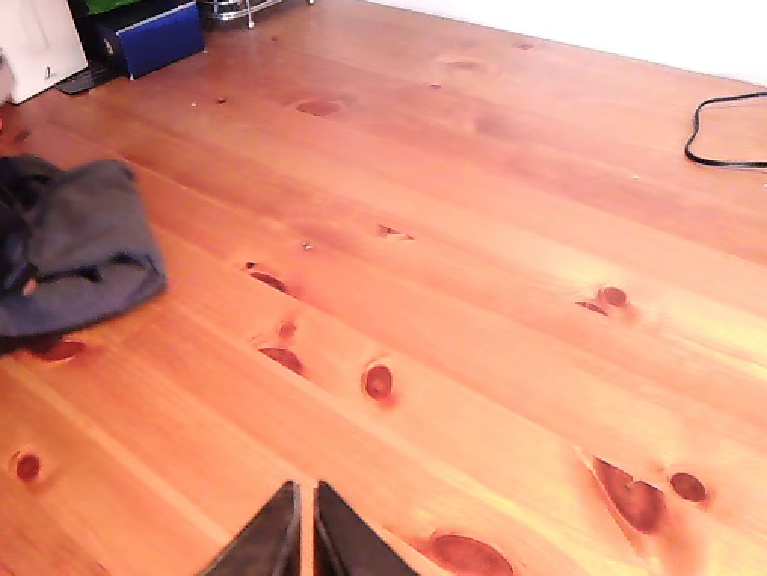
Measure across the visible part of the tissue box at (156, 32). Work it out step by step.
Actual span ≈ 9.8 cm
Endpoints: (105, 50), (198, 19)
Span in the image = sqrt((198 - 105)^2 + (50 - 19)^2) = 98 px
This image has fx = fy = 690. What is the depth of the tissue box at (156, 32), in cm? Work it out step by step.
Depth = focal length * actual span / span in the image = 690 * 9.8 / 98 = 69.0 cm
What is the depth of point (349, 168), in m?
0.533
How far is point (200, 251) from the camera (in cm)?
47.6
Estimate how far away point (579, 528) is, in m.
0.304
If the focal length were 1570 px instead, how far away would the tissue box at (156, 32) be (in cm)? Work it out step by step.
Depth = focal length * actual span / span in the image = 1570 * 9.8 / 98 = 157.0 cm
